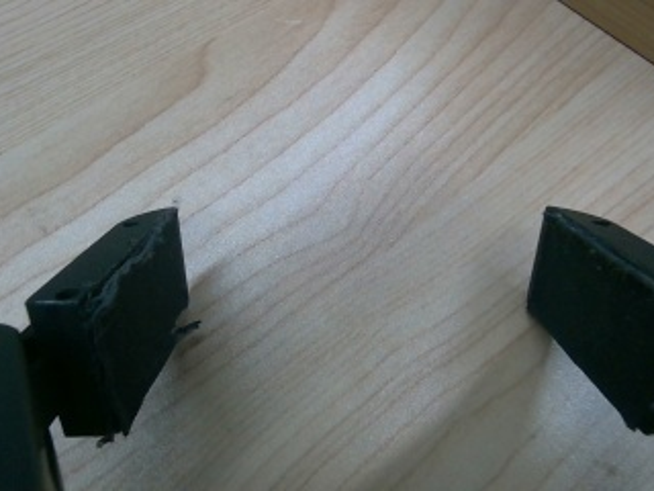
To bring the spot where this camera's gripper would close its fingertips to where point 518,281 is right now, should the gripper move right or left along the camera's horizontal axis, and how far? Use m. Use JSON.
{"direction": "right", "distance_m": 0.034}

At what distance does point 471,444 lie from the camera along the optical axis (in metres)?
0.09

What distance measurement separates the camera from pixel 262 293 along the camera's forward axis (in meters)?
0.10

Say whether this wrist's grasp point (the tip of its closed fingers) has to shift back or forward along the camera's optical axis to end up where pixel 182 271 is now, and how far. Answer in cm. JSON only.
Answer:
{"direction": "back", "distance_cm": 1.9}

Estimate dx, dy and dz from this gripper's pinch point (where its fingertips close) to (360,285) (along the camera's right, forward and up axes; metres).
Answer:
(-0.002, -0.009, -0.007)

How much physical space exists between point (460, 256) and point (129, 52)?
113 mm

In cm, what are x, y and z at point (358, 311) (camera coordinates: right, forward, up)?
(0.7, 10.0, -1.5)

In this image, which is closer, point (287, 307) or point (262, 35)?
point (287, 307)

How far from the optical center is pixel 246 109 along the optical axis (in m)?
0.12

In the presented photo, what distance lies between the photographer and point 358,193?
0.368ft

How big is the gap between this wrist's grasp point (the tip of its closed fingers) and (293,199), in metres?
0.02

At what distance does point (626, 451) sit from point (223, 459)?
0.08 metres

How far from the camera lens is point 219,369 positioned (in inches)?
3.72

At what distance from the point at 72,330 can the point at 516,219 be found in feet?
0.32

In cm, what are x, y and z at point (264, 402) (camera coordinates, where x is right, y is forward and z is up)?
(-1.3, 9.2, -3.2)

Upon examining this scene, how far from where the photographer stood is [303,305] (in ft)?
0.33

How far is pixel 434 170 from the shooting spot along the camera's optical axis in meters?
0.12

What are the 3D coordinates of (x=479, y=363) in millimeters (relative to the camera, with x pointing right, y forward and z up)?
(33, 95, -25)

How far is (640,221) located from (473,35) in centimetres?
7.2

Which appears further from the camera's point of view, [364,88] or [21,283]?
[364,88]

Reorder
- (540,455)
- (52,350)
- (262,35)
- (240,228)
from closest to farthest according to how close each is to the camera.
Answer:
(52,350) → (540,455) → (240,228) → (262,35)

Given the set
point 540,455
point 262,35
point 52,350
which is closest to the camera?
point 52,350

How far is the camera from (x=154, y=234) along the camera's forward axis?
0.261 feet

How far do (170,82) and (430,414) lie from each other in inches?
4.40

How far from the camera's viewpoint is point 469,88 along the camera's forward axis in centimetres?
12.7

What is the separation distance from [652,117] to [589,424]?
8.8 centimetres

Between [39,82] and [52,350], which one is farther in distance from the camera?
[39,82]
